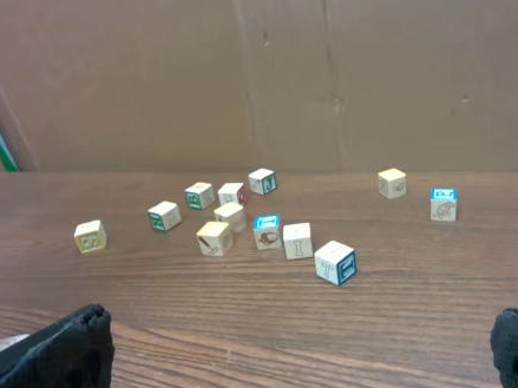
Which way, left or right in the camera's view, would the printed cube at (335,254) move if kicked on the side turned away from the bee cube at (444,205)? -> right
Would pushing the printed cube at (335,254) to the right, as seen from the camera, move it toward the bee cube at (444,205)? -> yes
